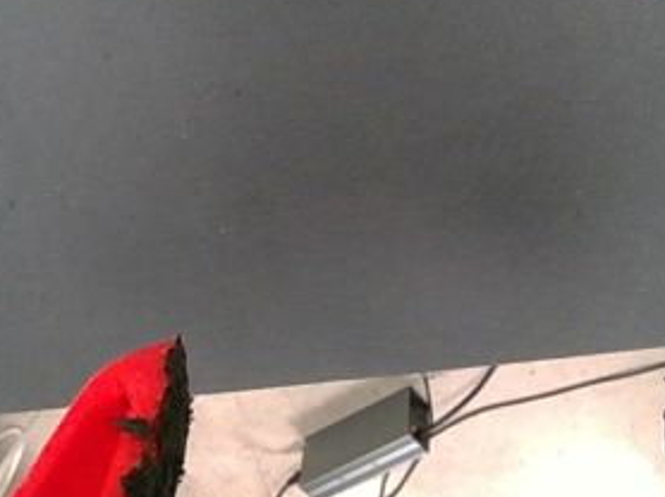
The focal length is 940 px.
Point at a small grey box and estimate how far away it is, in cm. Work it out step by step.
Location: (379, 438)
Endpoints: (299, 479), (429, 414)
Span in pixels = sqrt((429 - 299)^2 + (479 - 414)^2) = 145 px
Real span ≈ 24.0 cm
Depth = focal length * real span / span in pixels = 940 * 24.0 / 145 = 155.6 cm
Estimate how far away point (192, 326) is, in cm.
23.2
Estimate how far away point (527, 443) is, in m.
1.597
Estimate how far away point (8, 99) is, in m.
0.203
